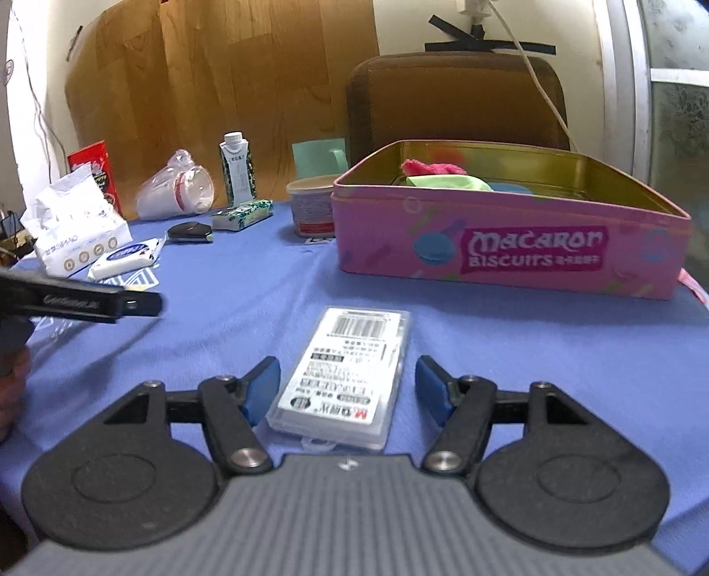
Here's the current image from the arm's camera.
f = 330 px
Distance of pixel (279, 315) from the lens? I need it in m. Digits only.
0.217
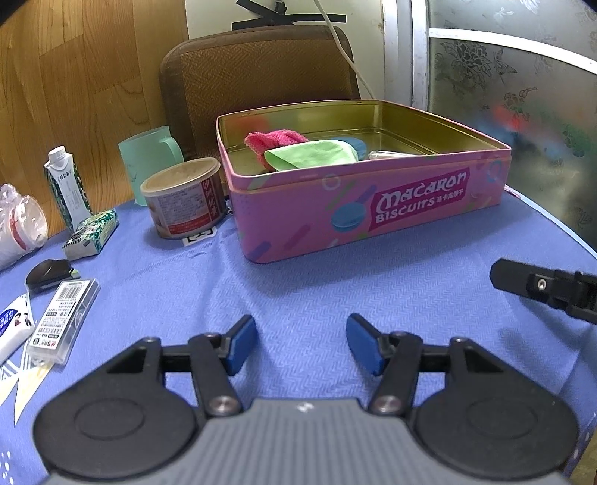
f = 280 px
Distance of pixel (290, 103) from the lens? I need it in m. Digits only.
0.440
